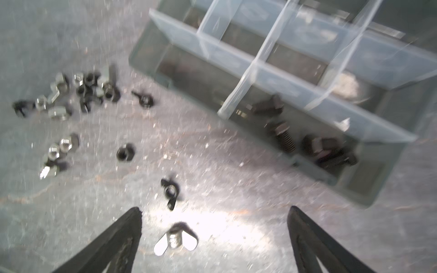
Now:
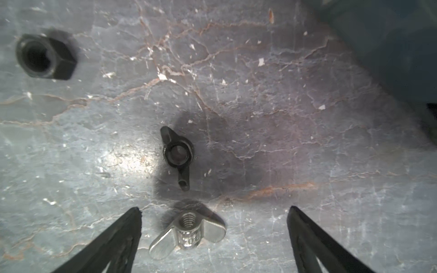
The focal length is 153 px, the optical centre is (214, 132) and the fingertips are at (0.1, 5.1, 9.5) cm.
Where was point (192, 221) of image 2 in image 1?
[176, 232]
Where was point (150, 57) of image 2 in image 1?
[161, 148]
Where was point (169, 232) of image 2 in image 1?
[163, 236]
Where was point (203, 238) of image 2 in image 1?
[182, 245]
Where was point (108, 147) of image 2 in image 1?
[142, 190]
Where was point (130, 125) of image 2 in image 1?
[151, 179]
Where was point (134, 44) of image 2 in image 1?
[155, 144]
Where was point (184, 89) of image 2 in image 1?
[174, 161]
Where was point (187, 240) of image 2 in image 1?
[171, 242]
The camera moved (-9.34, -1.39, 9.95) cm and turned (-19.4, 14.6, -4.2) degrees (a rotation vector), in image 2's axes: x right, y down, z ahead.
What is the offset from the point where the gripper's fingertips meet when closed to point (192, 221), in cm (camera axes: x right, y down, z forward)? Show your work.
Match in image 1: (176, 232)
Lens distortion: small
Without the rotation = (176, 232) rotated by (19.4, -14.6, 4.2) degrees = (134, 171)
Parallax in x = 134 - 192 = -58 px
Pixels from centre = 134 - 214 = -80 px
Depth = (focal length × move right - pixels from centre × move ahead) / parallax = (153 × (-9.34) - (-80) × 9.95) / (-58) = (-1429.02 - (-796)) / (-58) = -633.02 / (-58) = 10.9 cm
Right of the camera ≈ -1.6 cm
Down from the camera ≈ 5.9 cm
From the fingertips = (right, down, depth) - fingertips = (-1.6, 5.9, 10.9) - (0.1, 5.1, 9.5) = (-1.7, 0.8, 1.4) cm
Between the fingers? maybe
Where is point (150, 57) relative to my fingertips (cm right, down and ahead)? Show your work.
Match in image 1: (161, 148)
Lens distortion: small
Without the rotation = (161, 148) rotated by (19.4, -14.6, 4.2) degrees = (110, 87)
Parallax in x = 110 - 150 = -40 px
Pixels from centre = 110 - 214 = -104 px
Depth = (focal length × move right - pixels from centre × move ahead) / parallax = (153 × (-9.34) - (-104) × 9.95) / (-40) = (-1429.02 - (-1034.8)) / (-40) = -394.22 / (-40) = 9.9 cm
Right of the camera ≈ -4.2 cm
Down from the camera ≈ -4.6 cm
From the fingertips = (right, down, depth) - fingertips = (-4.2, -4.6, 9.9) - (0.1, 5.1, 9.5) = (-4.3, -9.7, 0.4) cm
Between the fingers? no
